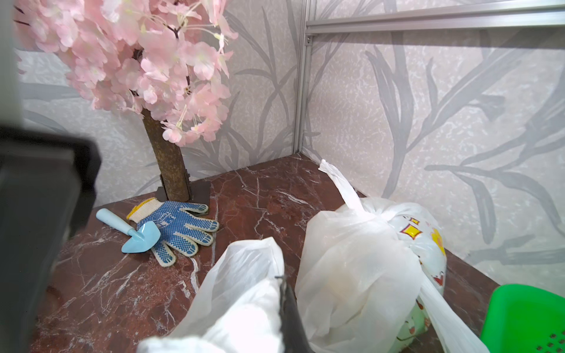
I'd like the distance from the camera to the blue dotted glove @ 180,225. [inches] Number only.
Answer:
17.8
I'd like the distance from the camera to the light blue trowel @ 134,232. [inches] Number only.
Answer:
16.7
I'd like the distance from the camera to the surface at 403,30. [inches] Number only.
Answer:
15.6
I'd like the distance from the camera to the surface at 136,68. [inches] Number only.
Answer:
11.3
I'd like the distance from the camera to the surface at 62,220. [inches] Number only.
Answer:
2.9
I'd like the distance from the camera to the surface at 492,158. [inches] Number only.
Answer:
14.1
